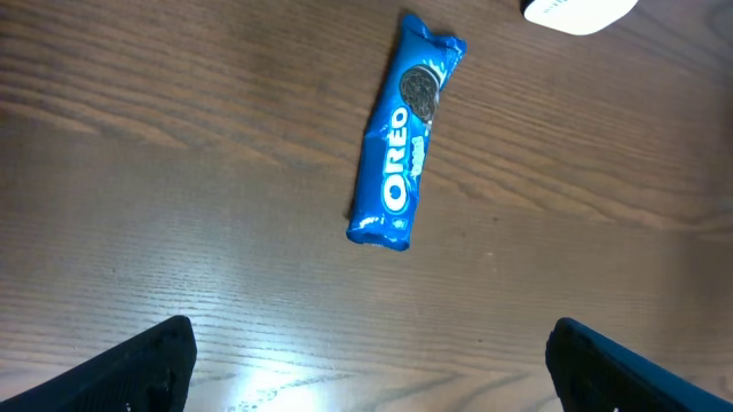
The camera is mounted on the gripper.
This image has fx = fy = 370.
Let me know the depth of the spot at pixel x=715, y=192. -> Maybe 0.463 m.
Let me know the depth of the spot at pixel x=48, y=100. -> Maybe 0.263 m.
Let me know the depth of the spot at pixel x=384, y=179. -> Maybe 0.311 m.
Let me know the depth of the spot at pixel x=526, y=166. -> Maybe 0.381 m.
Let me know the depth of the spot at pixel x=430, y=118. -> Maybe 0.314 m.
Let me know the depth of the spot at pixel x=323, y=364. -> Maybe 0.338 m.
